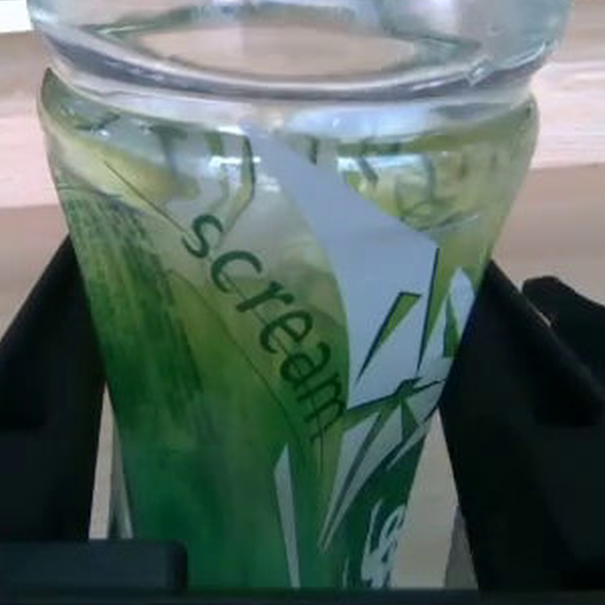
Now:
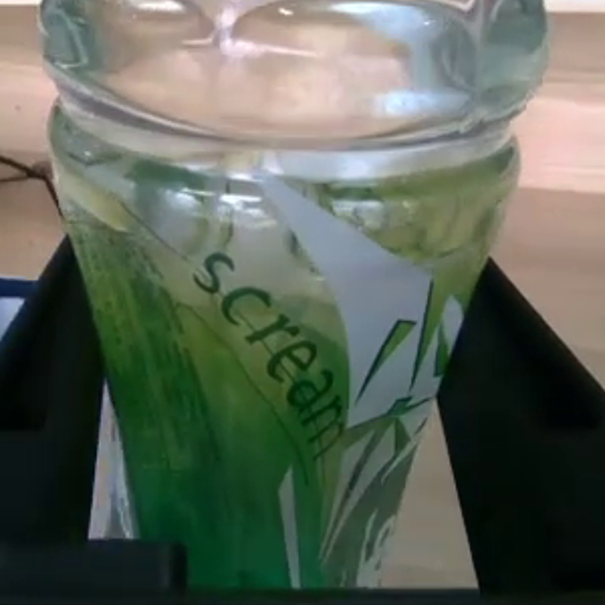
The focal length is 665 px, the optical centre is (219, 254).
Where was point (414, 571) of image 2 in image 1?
out of view
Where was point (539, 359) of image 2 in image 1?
on the gripper
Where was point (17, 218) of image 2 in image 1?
out of view
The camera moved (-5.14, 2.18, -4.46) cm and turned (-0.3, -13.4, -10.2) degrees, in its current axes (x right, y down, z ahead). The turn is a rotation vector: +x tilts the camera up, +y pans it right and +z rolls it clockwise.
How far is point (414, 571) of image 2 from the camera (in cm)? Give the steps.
Same point in image 1: out of view, so can't triangulate
Depth by eye ≈ 25.1 cm
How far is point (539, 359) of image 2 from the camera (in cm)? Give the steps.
Same point in image 1: it moves with the camera, so can't triangulate
Depth by eye ≈ 9.0 cm
